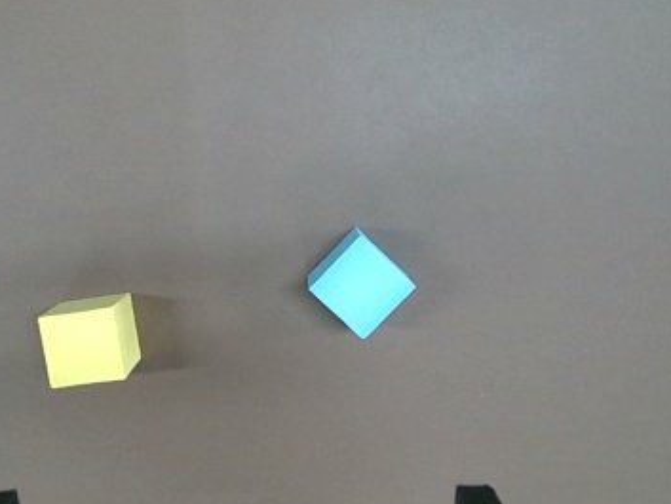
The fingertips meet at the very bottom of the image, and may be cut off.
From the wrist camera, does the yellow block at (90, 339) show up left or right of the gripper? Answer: left
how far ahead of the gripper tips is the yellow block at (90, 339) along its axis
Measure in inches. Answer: 17
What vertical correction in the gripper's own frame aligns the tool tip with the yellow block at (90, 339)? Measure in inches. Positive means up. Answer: -3
